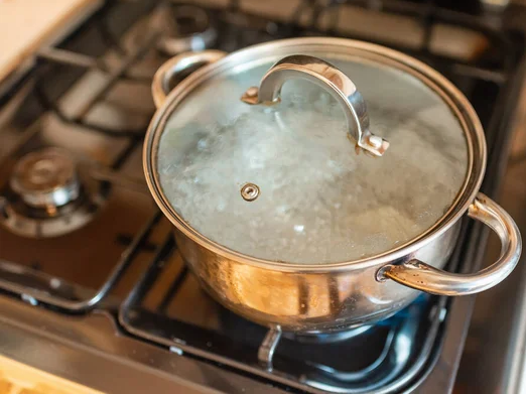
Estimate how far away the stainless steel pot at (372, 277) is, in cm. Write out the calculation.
Edges: (142, 171), (485, 171)
Real span ≈ 27.9 cm
Span in the image = 485 - 142 = 343 px
Focal length ≈ 580 px
Distance = focal length · real span / span in the image = 580 · 27.9 / 343 = 47.2 cm
